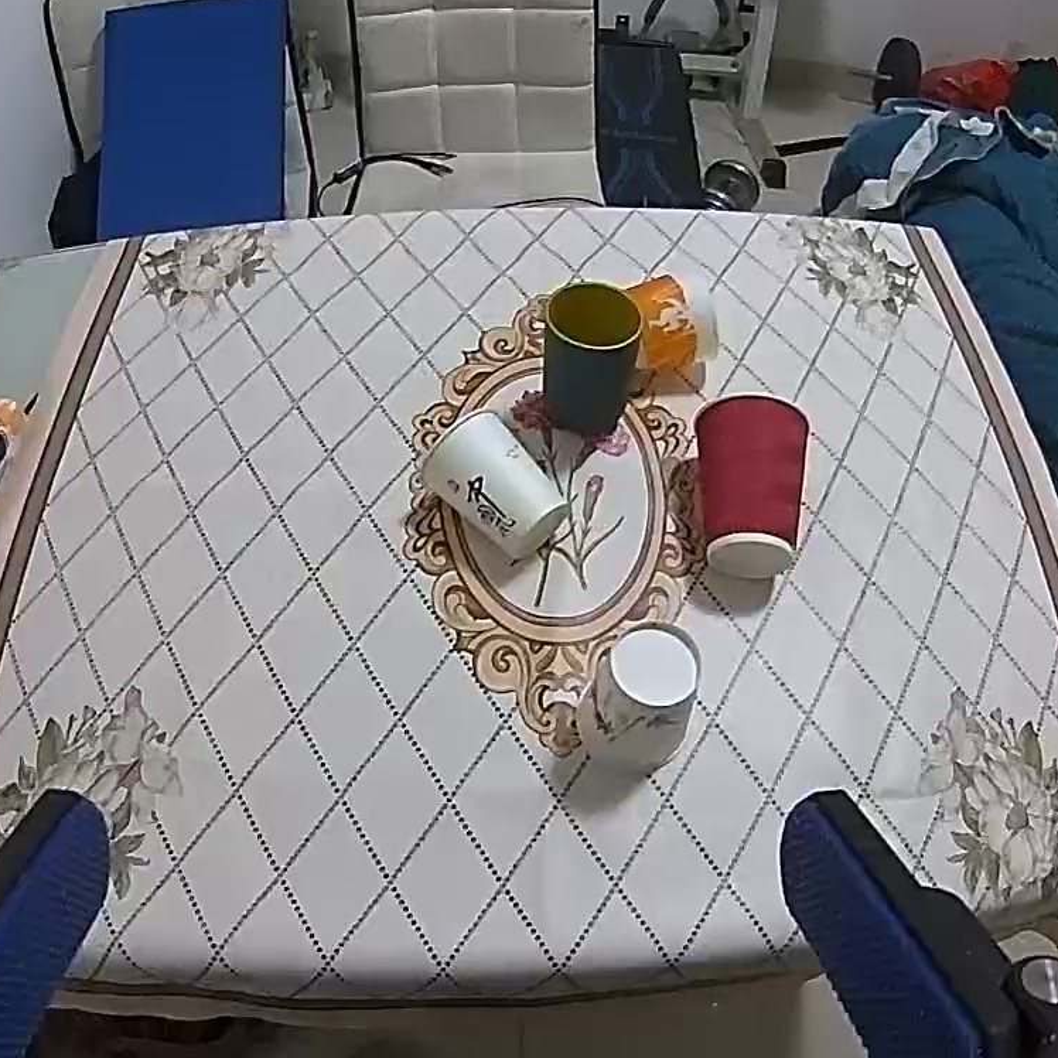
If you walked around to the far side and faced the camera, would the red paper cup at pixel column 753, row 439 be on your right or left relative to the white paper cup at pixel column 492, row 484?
left
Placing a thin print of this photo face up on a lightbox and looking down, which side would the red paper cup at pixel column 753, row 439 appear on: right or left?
right
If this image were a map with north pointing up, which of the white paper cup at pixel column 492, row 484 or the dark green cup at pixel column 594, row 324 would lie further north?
the dark green cup
